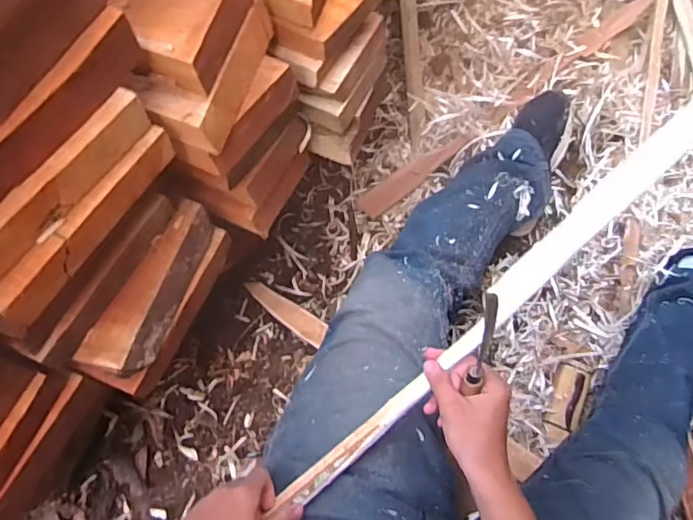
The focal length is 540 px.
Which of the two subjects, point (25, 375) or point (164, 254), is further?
point (164, 254)

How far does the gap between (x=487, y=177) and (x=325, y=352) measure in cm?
37.8

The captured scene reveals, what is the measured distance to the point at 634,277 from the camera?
0.888 metres

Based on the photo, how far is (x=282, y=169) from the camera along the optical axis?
0.667 metres

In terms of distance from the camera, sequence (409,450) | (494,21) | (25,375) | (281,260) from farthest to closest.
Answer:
(494,21)
(281,260)
(409,450)
(25,375)

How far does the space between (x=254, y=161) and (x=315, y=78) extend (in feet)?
0.362

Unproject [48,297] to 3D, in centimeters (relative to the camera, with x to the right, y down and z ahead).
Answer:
(-24.0, 3.2, 46.5)

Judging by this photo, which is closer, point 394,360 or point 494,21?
point 394,360

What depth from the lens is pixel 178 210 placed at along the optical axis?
594 mm

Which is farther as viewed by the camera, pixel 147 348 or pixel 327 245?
pixel 327 245

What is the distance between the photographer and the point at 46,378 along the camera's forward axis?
0.531 metres

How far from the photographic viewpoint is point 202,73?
47.5 centimetres

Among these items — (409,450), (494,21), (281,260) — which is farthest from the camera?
(494,21)

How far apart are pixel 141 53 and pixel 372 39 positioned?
282mm

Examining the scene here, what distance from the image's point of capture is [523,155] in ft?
2.721

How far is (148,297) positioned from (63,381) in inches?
4.59

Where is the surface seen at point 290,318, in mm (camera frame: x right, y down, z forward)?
(-85, 92, 851)

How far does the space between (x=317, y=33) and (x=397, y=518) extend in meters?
0.496

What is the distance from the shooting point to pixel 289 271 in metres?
0.889

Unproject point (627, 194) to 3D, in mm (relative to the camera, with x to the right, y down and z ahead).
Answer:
(293, -67, 549)

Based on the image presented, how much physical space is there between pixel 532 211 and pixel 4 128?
0.692 m

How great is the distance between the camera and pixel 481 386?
0.502 meters

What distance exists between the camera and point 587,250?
941 mm
